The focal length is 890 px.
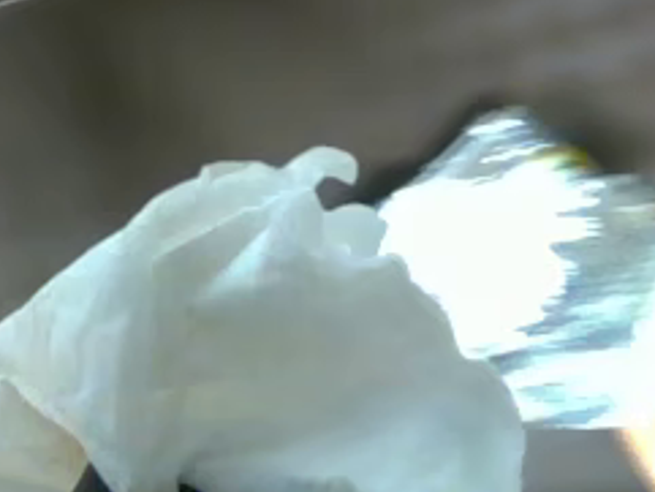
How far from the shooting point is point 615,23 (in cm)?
24.2

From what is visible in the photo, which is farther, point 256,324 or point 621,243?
point 621,243

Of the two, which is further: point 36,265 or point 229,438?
point 36,265

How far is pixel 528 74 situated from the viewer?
0.240 meters

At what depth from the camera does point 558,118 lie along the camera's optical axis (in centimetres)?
24.1

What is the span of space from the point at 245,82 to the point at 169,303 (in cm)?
14.2

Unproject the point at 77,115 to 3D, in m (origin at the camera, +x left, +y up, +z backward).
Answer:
(0.066, 0.034, -0.225)

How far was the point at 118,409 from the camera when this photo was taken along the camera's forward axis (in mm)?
90

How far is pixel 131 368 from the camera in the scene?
93 mm

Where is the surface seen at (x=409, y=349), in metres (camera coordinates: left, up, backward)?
(-0.009, -0.012, -0.106)

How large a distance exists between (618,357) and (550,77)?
7.3cm

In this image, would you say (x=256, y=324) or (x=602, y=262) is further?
(x=602, y=262)

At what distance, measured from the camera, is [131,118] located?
0.227 meters

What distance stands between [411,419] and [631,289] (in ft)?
0.514

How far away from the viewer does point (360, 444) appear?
98 mm

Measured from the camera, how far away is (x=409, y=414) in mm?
102

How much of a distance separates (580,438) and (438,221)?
0.216ft

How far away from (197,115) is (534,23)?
0.091 m

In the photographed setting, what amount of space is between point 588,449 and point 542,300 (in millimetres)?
40

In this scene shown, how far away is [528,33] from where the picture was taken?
0.239 meters

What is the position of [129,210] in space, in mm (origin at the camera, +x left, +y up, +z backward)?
(52, 9, -228)
